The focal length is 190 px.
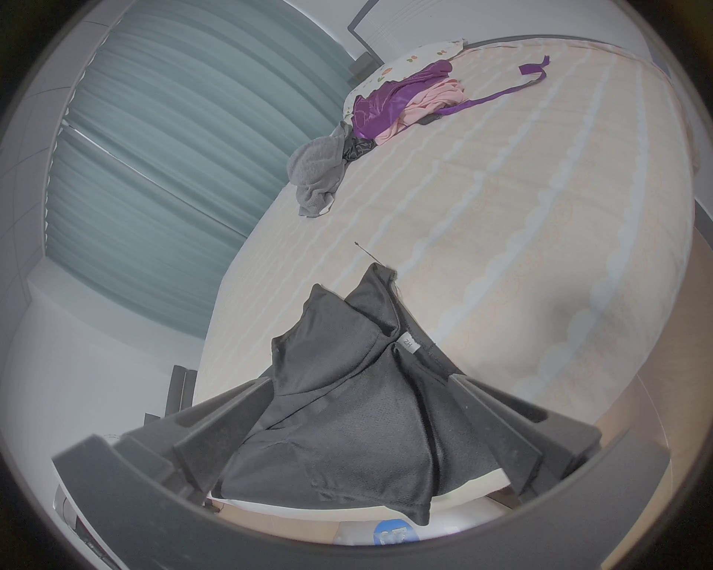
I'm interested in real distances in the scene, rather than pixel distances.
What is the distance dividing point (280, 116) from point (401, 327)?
5.341ft

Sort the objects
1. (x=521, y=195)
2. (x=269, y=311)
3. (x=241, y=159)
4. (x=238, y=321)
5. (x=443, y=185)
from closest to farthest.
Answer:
(x=521, y=195) → (x=443, y=185) → (x=269, y=311) → (x=238, y=321) → (x=241, y=159)

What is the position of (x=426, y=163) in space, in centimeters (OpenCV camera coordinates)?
(10.6, -18.3, 25.1)

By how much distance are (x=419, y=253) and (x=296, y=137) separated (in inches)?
60.14

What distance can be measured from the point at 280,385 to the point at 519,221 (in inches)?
13.46

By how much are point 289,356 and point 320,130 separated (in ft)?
5.342

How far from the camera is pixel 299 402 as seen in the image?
0.213 m

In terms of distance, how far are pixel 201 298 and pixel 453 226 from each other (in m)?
2.396

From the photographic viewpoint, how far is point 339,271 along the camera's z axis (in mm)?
281

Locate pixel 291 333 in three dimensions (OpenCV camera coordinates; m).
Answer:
(-0.102, 0.076, 0.290)

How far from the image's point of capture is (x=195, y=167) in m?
1.034

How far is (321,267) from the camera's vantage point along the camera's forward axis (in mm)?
323

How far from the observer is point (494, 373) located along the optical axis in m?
0.107

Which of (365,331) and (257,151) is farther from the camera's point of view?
(257,151)

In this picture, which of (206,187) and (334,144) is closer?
(334,144)

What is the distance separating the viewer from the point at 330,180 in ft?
1.447

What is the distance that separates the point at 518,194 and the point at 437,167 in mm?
127

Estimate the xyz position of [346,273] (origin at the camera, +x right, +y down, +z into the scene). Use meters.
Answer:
(-0.013, -0.017, 0.267)

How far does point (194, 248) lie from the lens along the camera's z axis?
55.76 inches

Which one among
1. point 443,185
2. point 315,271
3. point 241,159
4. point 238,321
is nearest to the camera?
point 443,185

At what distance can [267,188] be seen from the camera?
133.7cm

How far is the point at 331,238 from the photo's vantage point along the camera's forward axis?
0.341 m
